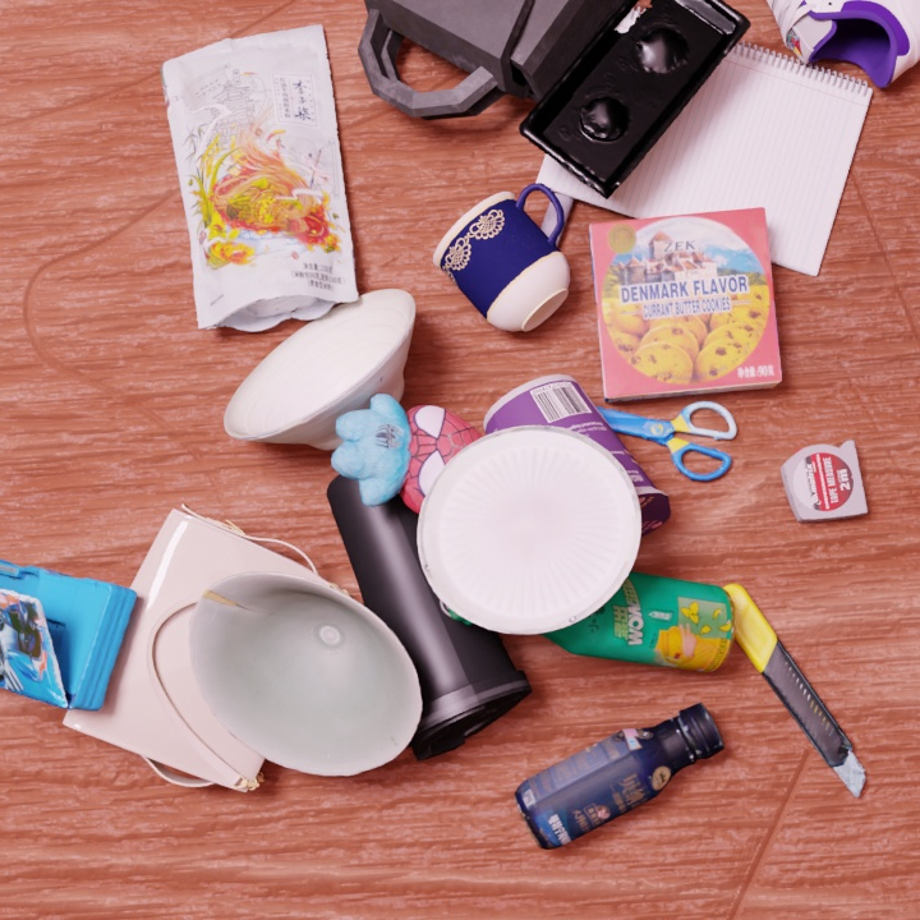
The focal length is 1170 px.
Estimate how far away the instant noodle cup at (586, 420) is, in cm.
91.0
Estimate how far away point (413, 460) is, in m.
0.834
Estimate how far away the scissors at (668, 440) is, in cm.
95.2
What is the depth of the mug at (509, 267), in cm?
94.1
